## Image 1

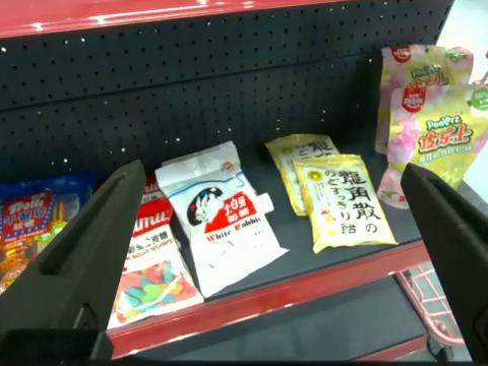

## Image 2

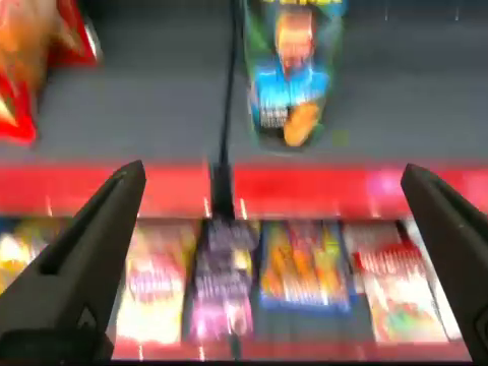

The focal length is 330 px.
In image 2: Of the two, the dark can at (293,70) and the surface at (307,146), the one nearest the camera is the dark can at (293,70).
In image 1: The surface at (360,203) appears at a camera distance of 541 millimeters.
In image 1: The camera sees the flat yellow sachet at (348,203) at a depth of 539 millimeters.
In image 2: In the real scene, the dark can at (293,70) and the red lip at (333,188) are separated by 95 millimeters, point to point.
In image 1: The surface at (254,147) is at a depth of 662 millimeters.
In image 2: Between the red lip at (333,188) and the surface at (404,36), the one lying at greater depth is the surface at (404,36).
